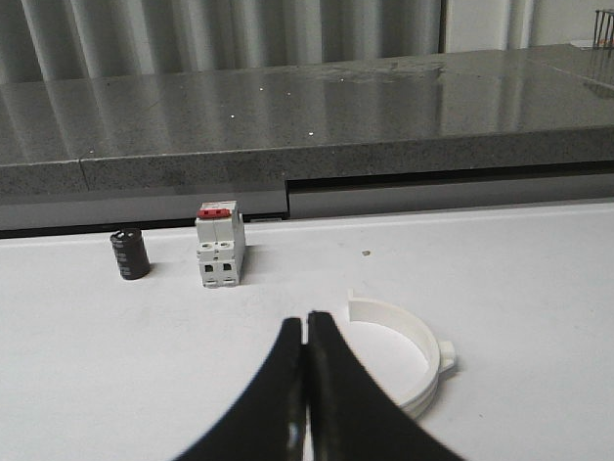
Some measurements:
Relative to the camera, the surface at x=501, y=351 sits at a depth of 14.5 inches.
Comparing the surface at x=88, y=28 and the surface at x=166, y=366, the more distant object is the surface at x=88, y=28.
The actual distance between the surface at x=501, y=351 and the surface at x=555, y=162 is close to 10.7 inches.
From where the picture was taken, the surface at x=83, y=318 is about 17.5 inches away.
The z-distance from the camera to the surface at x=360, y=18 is 40.4 inches.
